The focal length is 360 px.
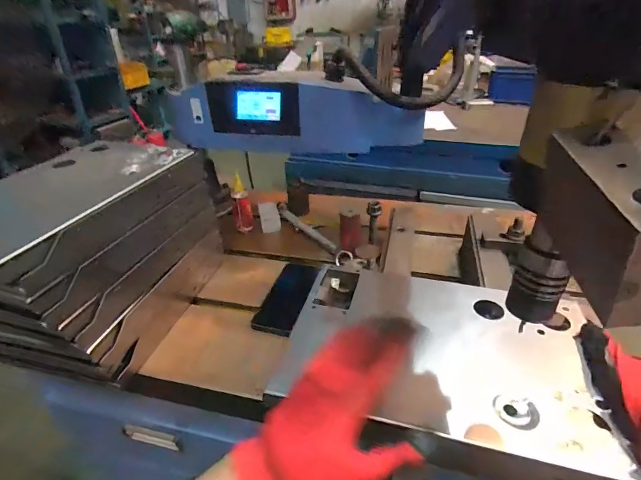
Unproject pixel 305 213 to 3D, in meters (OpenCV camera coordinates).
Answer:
(-0.036, -0.063, 0.877)

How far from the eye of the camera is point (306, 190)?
856 millimetres

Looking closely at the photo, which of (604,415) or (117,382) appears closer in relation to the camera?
(604,415)

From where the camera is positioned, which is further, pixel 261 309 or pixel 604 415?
pixel 261 309

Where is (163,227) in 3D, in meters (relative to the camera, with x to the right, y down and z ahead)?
(-0.217, -0.017, 0.504)

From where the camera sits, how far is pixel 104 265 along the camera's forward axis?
16.82 inches

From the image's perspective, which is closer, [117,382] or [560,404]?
[560,404]

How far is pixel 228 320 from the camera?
577 mm

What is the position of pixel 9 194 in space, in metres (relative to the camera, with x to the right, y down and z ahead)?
(-0.427, -0.062, 0.500)

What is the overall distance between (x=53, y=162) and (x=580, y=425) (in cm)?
72.4

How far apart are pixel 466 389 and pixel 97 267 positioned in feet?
1.37

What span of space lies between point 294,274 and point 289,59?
4.191 feet

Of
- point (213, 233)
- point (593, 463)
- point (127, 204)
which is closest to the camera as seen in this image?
point (593, 463)

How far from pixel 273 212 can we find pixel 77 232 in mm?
475

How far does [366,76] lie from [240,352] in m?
0.52

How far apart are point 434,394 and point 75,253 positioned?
1.270 feet

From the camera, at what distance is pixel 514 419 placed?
306mm

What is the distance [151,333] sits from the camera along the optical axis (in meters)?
0.52

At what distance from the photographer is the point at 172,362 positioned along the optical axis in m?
0.52

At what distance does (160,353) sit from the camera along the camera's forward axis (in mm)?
529

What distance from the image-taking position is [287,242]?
2.535 ft

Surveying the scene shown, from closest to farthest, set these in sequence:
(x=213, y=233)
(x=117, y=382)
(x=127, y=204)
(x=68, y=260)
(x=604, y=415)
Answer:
(x=604, y=415)
(x=68, y=260)
(x=127, y=204)
(x=117, y=382)
(x=213, y=233)

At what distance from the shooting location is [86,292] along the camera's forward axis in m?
0.41
